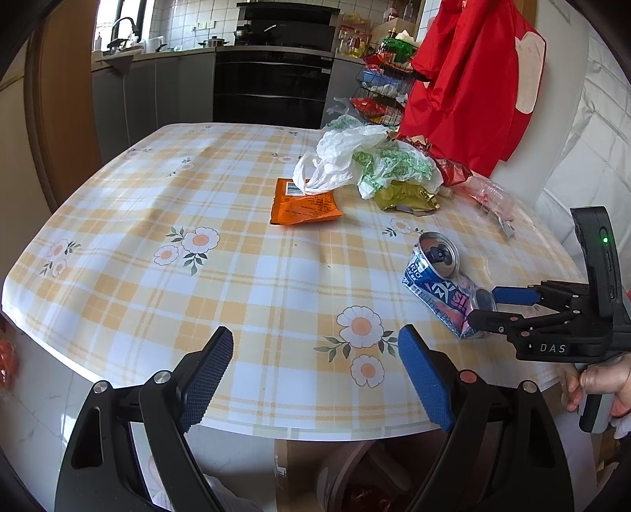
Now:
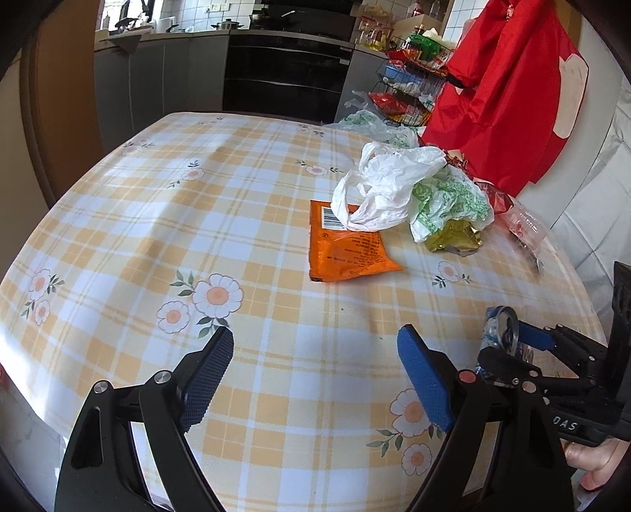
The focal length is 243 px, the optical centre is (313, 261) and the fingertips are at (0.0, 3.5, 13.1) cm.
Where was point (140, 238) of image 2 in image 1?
[144, 209]
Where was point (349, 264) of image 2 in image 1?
[303, 216]
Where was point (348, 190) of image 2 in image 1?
[306, 166]
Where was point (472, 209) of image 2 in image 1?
[416, 170]
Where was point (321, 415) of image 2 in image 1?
[272, 317]
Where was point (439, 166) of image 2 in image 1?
[377, 137]
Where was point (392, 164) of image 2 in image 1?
[334, 138]
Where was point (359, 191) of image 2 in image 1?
[313, 165]
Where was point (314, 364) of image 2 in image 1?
[269, 280]
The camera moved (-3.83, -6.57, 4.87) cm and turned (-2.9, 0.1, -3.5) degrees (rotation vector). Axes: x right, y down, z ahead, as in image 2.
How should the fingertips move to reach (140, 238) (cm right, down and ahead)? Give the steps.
Match in image 1: (144, 209)
Lens distortion: too large to triangulate
Depth ~ 18.7 cm
Right of the camera ~ -16.4 cm
Down from the camera ~ -2.2 cm
From the fingertips = (right, down, depth) - fingertips = (-16.4, -2.2, 18.7) - (0.0, 3.5, 13.1) = (-16.4, -5.7, 5.6) cm
Between the fingers? no
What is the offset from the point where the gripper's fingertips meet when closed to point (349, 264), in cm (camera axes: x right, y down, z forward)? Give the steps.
Match in image 1: (303, 216)
Lens distortion: small
With the camera's turn undone = (303, 216) rotated by (2.9, -0.1, 3.5) degrees = (306, 203)
Disparity in y = 203 - 264 = -61 px
Pixels from centre = 203 - 261 = -58 px
Depth = (focal length * move down - pixels from centre * move ahead) / disparity = (243 * (-6.57) - (-58) * 4.87) / (-61) = (-1596.51 - (-282.46)) / (-61) = -1314.05 / (-61) = 21.5 cm
Right of the camera = (x - centre x) * depth / focal length = (349 - 313) * 21.5 / 243 = 3.2 cm
Down from the camera = (y - centre y) * depth / focal length = (264 - 261) * 21.5 / 243 = 0.3 cm
From the fingertips = (right, down, depth) - fingertips = (3.2, 0.3, 21.5) - (0.0, 3.5, 13.1) = (3.2, -3.2, 8.4) cm
Between the fingers? no
